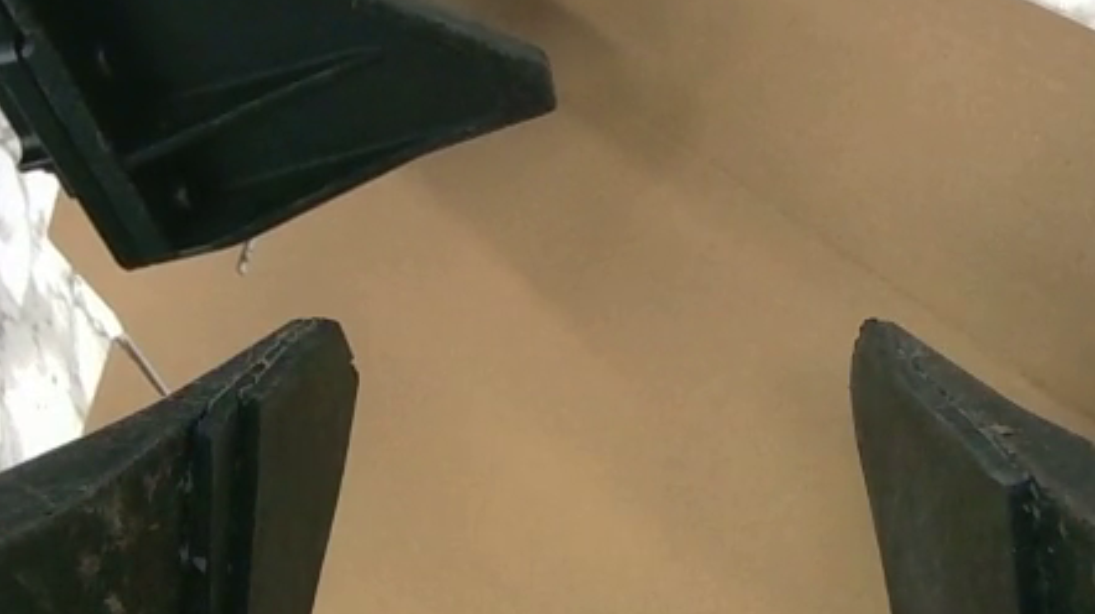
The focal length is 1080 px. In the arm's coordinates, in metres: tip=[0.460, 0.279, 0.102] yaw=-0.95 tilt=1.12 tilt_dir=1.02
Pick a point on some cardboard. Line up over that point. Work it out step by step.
Cardboard: at (850, 142)
Spot straight below the gripper: (872, 332)
Offset right in the image: about -0.003 m
Offset up in the image: about 0.039 m
Image right, in the arm's axes = (cos(yaw), sin(yaw)) = (cos(-0.95), sin(-0.95)) = (0.582, -0.813)
Image up, in the arm's axes = (-sin(yaw), cos(yaw)) = (0.813, 0.582)
Move = offset right * image right + offset up * image up = -0.003 * (0.582, -0.813) + 0.039 * (0.813, 0.582) = (0.030, 0.025) m
Goal = tip + move = (0.460, 0.279) + (0.030, 0.025) = (0.490, 0.304) m
Distance to move = sqrt(0.030^2 + 0.025^2) = 0.039 m
Lined up already (within 0.02 m)? 0.039 >= 0.02, so no
